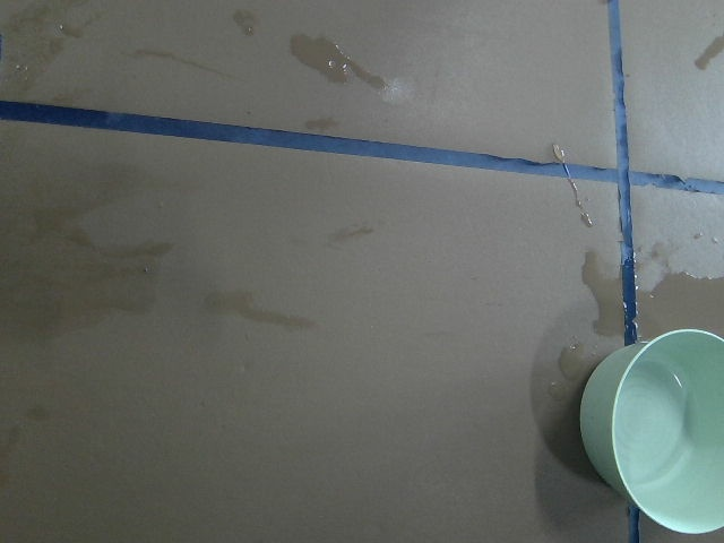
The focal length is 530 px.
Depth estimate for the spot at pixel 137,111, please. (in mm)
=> approximately 293 millimeters
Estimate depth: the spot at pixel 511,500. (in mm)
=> approximately 326 millimeters
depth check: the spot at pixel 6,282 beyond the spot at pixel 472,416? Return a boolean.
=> false
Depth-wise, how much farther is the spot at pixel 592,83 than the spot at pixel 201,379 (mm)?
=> approximately 89 millimeters
